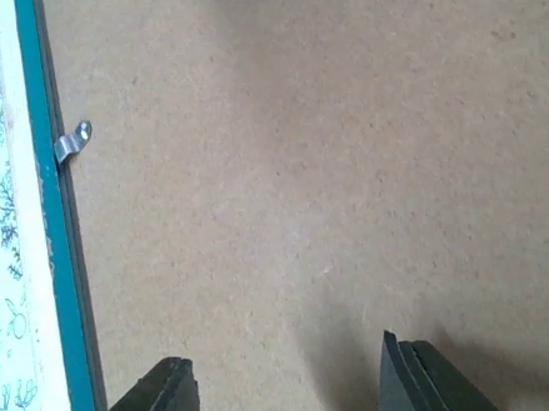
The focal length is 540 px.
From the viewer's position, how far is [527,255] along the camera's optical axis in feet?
0.32

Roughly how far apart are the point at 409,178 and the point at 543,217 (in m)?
0.03

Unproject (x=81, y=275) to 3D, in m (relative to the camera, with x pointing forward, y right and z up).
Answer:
(0.176, -0.063, -0.023)

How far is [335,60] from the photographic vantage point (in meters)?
0.13

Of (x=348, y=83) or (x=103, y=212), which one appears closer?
(x=348, y=83)

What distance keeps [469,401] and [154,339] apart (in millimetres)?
101

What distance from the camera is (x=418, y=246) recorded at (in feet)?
0.36

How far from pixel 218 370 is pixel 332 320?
0.04 m

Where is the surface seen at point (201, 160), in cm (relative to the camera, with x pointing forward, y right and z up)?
(14.7, -2.0, 1.2)

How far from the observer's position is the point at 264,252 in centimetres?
13.1

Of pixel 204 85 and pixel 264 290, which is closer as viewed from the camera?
pixel 264 290

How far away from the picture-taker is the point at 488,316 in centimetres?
10.0

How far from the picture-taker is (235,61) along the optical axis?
14.6 centimetres

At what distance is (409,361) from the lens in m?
0.08

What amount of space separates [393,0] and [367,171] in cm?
4.0

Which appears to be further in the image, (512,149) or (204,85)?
(204,85)

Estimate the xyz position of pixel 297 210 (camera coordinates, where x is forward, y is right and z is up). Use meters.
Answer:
(0.127, 0.005, -0.001)

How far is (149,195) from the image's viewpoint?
158 millimetres

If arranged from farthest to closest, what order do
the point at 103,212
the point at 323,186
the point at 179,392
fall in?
the point at 103,212, the point at 323,186, the point at 179,392

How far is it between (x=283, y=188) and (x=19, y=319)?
0.421ft

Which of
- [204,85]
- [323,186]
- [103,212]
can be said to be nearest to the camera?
[323,186]

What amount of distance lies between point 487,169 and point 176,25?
0.10 meters

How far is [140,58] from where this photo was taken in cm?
17.1
